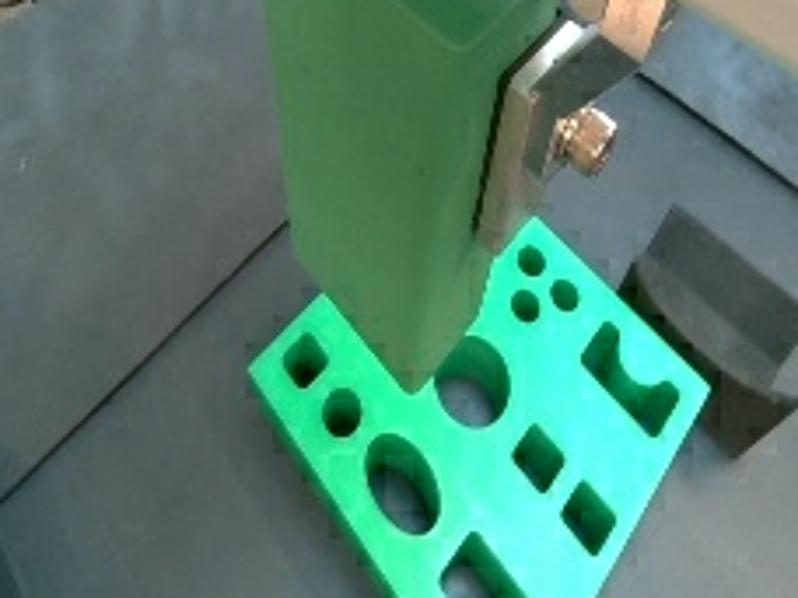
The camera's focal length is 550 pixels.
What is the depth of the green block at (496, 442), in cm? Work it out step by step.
Physical span ≈ 23.5 cm
Opposite edges: (355, 539), (653, 336)
Span in the image = √((653 - 355)² + (539 - 336)²) = 361 px
Depth = focal length × physical span / span in the image = 550 × 23.5 / 361 = 35.8 cm
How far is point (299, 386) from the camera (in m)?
0.409
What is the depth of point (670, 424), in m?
0.363
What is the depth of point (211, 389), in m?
0.419
